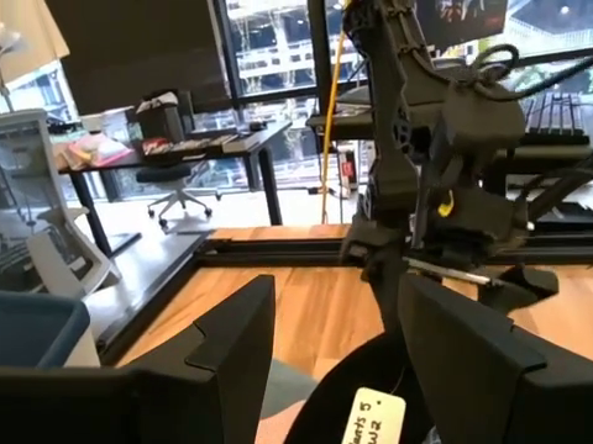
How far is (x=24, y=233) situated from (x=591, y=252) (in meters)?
1.534

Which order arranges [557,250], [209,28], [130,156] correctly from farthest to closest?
[209,28]
[130,156]
[557,250]

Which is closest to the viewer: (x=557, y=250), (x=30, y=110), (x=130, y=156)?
(x=557, y=250)

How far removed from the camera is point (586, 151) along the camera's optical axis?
2.494 feet

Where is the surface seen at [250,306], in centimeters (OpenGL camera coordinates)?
(-1.0, -1.8, -8.3)

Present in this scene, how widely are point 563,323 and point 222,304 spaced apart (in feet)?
1.817

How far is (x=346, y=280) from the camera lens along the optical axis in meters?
0.665

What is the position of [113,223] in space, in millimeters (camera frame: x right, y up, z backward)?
(-1668, -18, -3597)

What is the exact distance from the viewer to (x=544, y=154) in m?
0.794

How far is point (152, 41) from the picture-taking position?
3.409 meters

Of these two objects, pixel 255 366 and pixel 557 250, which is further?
pixel 557 250

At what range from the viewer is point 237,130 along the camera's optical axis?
234.9 cm

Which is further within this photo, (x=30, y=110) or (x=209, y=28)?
(x=209, y=28)

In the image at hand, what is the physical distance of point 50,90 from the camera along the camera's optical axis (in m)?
3.616

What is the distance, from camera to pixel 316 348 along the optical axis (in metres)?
0.524

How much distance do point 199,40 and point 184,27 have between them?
0.154m

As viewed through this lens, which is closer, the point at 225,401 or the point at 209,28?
the point at 225,401

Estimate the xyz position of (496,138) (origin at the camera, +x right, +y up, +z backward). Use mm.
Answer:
(150, 63, -303)

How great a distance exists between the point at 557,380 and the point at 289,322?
1.788ft

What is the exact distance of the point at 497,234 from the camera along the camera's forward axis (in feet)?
1.031

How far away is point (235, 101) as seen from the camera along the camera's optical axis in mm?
3498

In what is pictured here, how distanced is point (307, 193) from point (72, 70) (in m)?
2.397

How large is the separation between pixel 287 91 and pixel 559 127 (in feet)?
9.321
